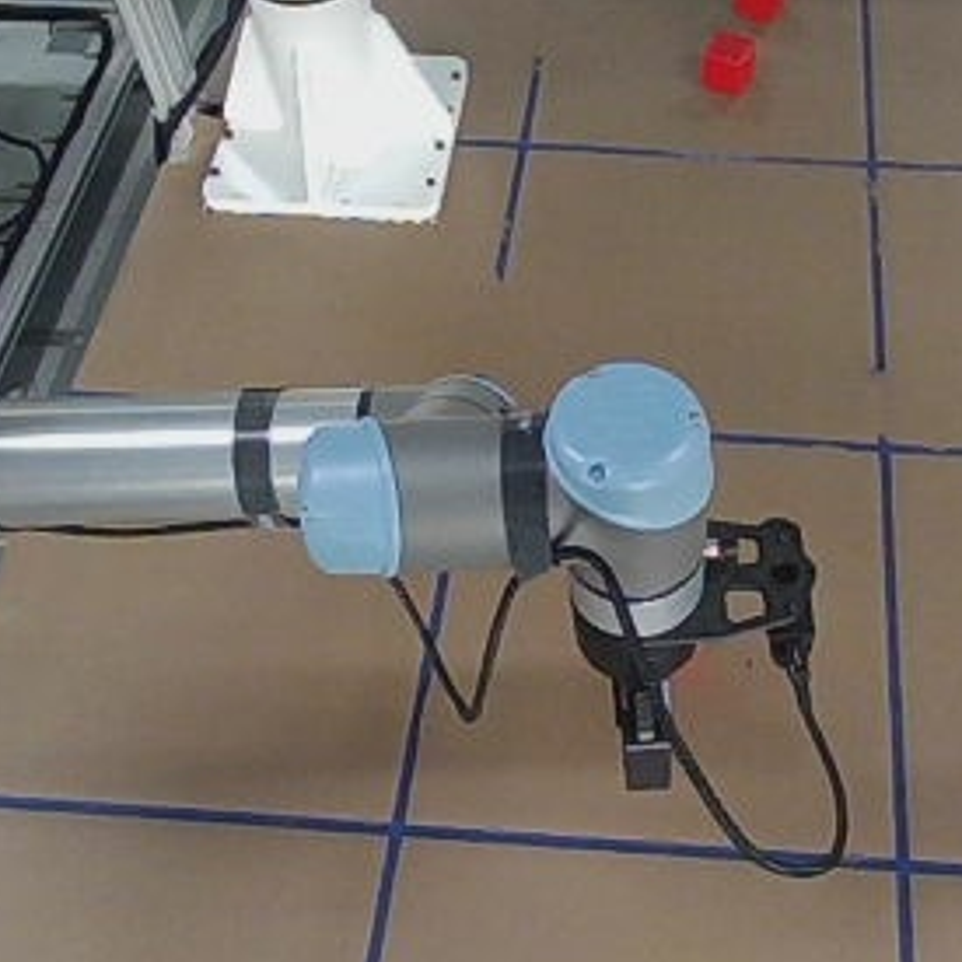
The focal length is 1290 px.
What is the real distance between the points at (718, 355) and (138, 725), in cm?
63.9
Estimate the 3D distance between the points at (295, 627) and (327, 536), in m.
0.557
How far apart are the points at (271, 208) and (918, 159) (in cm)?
72.6
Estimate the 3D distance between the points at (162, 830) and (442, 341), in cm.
53.8
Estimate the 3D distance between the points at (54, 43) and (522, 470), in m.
2.661
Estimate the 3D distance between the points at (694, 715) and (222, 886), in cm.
39.5
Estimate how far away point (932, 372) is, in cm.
129.8
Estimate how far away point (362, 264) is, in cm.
137.5
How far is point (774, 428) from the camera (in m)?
1.256
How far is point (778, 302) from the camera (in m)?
1.349
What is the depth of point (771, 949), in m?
0.972
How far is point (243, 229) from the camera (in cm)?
140.8
